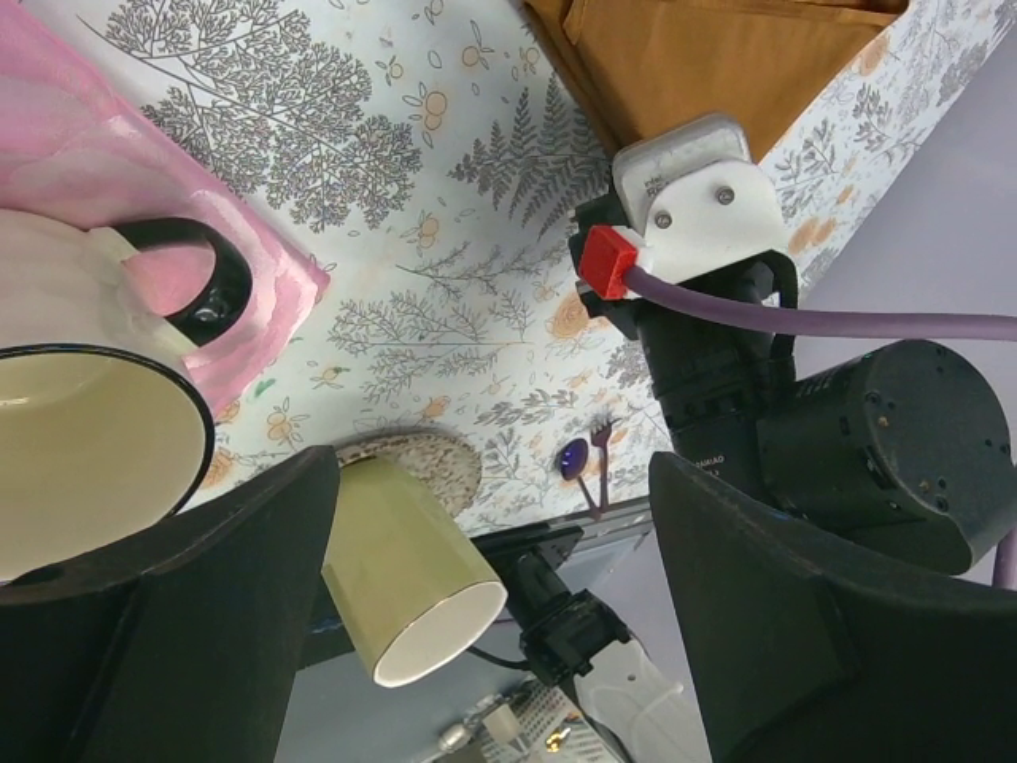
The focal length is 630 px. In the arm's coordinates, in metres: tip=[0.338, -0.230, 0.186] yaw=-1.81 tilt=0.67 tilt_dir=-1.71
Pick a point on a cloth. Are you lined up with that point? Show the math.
Cloth: pixel (86, 162)
Spot straight below the gripper: (246, 205)
Offset right in the image ≈ -0.043 m
Offset up in the image ≈ 0.031 m
Image right, in the arm's axes = (cos(yaw), sin(yaw)) = (cos(-1.81), sin(-1.81)) = (-0.237, -0.972)
Image up, in the arm's axes = (-sin(yaw), cos(yaw)) = (0.972, -0.237)
Move = offset right × image right + offset up × image up = -0.043 × (-0.237, -0.972) + 0.031 × (0.972, -0.237) = (0.040, 0.034) m
New position = tip + move = (0.338, -0.230) + (0.040, 0.034) = (0.378, -0.196) m
Distance to move = √(0.040² + 0.034²) = 0.052 m
Lined up (within 0.02 m)? 0.052 ≥ 0.02, so no
